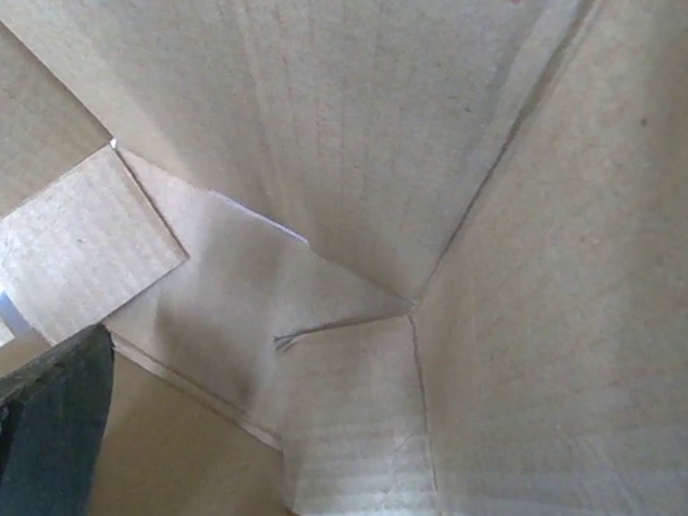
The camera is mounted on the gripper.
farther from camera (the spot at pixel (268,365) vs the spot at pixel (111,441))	The spot at pixel (268,365)
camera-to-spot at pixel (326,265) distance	17.3 centimetres
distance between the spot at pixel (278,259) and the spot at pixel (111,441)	6.3 centimetres
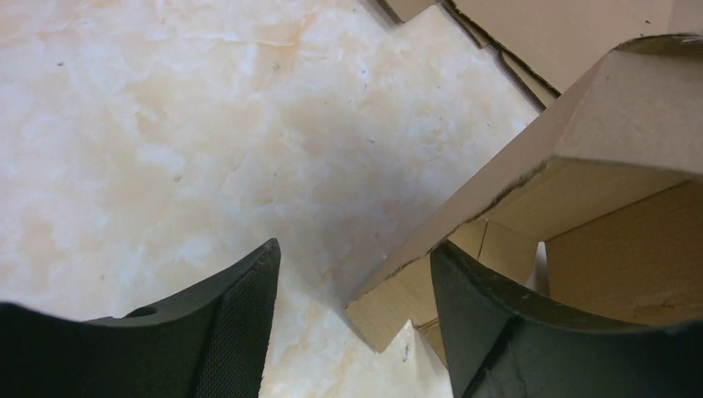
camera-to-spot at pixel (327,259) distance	22.8 centimetres
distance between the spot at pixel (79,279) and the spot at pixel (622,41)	52.4 centimetres
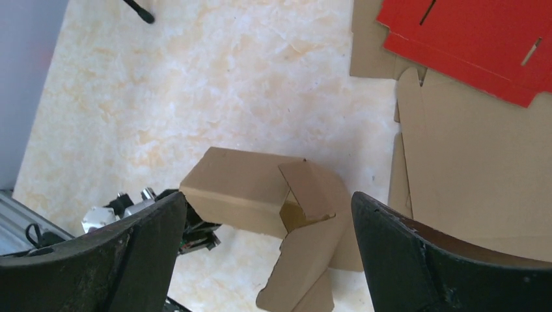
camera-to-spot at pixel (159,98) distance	51.3 centimetres
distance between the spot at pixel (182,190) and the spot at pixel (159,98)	34.8 centimetres
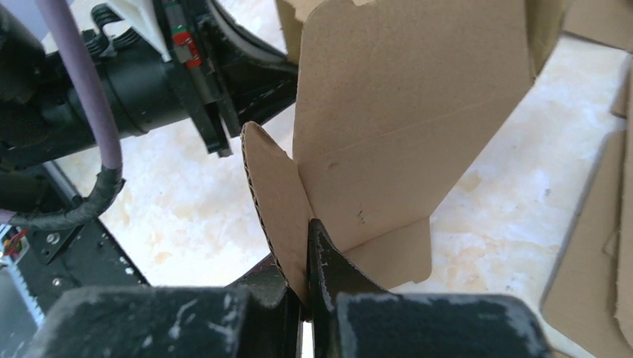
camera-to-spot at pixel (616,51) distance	26.7 centimetres
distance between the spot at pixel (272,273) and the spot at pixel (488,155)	25.4 centimetres
